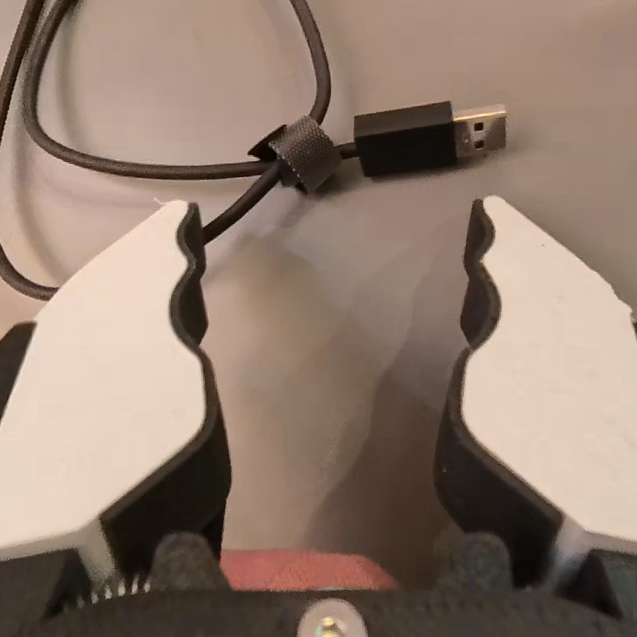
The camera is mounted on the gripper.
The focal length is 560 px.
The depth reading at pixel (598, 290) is 9 cm.
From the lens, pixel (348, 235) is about 15 cm away.
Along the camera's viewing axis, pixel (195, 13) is 16 cm out.
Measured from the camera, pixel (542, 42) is 14 cm away.
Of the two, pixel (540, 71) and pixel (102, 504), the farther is pixel (540, 71).
